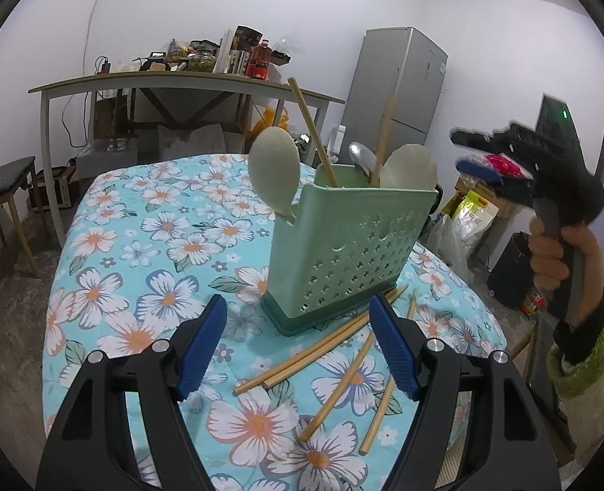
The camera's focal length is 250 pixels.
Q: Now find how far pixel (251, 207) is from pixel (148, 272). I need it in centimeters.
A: The 3D distance between pixel (148, 272) and pixel (251, 207) comes to 20.7 cm.
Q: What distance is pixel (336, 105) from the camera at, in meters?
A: The range from the camera to pixel (336, 105) is 2.127 m.
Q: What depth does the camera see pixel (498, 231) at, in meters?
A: Pixel (498, 231) sits 1.520 m from the camera.
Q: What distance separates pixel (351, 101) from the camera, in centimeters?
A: Along the camera's viewing axis, pixel (351, 101) is 205.8 cm out.
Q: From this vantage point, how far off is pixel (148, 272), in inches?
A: From the viewpoint of this photo, pixel (148, 272) is 8.8 in away.
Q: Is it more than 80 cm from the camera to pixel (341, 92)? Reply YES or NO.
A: YES.
